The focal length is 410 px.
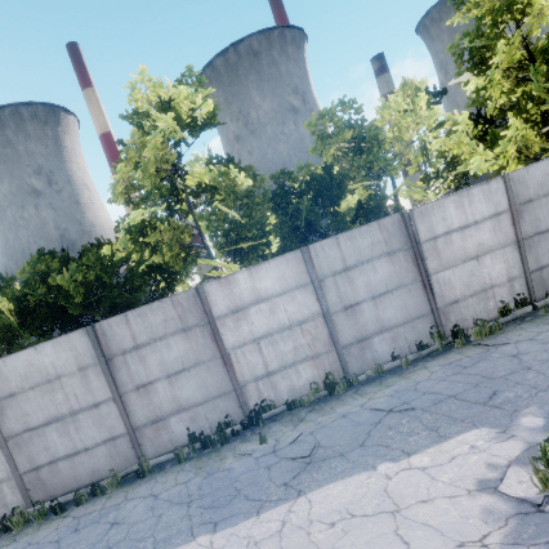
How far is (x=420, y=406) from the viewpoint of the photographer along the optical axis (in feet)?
27.3

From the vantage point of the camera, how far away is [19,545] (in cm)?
717

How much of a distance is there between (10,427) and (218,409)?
16.6 ft

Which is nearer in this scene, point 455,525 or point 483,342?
point 455,525

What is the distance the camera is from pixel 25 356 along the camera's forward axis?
900 cm

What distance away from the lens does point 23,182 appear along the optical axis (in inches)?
2725

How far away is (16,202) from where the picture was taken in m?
68.7

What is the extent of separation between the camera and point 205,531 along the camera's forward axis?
6.02m

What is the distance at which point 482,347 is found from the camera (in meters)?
10.6

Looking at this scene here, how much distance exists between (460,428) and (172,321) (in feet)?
21.7

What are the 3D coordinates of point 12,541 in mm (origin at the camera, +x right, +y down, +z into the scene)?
(-5529, 5634, 7418)

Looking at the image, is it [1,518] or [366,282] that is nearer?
[1,518]

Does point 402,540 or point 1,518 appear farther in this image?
point 1,518

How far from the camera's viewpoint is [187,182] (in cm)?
1285

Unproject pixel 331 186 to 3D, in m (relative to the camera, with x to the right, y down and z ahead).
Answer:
(2.02, -3.19, 16.44)

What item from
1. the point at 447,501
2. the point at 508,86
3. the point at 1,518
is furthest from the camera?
the point at 508,86

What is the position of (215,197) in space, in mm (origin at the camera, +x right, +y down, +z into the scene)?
(-1924, -2363, 13328)

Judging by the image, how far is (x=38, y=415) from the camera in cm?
897

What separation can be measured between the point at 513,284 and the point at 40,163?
78.2 metres

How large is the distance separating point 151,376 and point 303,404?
153 inches

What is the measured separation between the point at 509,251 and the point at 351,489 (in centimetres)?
905

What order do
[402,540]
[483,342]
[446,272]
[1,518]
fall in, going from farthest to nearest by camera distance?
[446,272] → [483,342] → [1,518] → [402,540]

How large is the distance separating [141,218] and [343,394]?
7609 millimetres
